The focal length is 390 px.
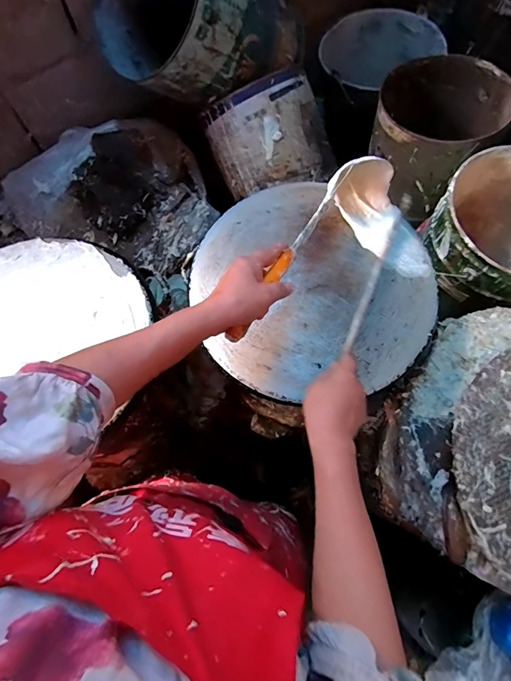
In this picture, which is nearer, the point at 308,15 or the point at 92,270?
the point at 92,270

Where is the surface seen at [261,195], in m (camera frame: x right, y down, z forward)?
(0.010, -0.245, 0.664)

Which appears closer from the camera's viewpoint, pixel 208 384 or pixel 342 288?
pixel 342 288

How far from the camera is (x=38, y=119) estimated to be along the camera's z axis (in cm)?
95.5

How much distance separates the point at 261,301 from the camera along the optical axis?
1.420ft

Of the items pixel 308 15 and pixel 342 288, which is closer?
pixel 342 288

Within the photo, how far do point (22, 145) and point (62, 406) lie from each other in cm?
95.4

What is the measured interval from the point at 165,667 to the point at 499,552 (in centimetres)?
50.8

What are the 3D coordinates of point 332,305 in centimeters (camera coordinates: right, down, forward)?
(11.4, -5.2, 58.4)

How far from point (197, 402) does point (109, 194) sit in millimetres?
526

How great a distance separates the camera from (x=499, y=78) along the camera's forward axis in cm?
88.3

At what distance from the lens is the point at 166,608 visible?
9.53 inches

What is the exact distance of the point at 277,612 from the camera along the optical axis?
27.7cm

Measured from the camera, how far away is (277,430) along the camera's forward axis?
85.3cm

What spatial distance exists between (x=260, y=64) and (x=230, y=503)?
0.849 m

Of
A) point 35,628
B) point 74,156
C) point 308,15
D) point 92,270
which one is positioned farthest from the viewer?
point 308,15

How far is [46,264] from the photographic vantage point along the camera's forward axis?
2.139 ft

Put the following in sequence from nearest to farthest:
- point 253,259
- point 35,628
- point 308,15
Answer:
1. point 35,628
2. point 253,259
3. point 308,15

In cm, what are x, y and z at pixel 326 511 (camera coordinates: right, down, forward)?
(7.1, 17.2, 39.5)

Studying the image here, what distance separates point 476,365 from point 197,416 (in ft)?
2.112

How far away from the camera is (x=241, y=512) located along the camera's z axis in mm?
525

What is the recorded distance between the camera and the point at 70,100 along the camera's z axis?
0.960 meters

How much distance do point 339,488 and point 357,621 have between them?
110 mm
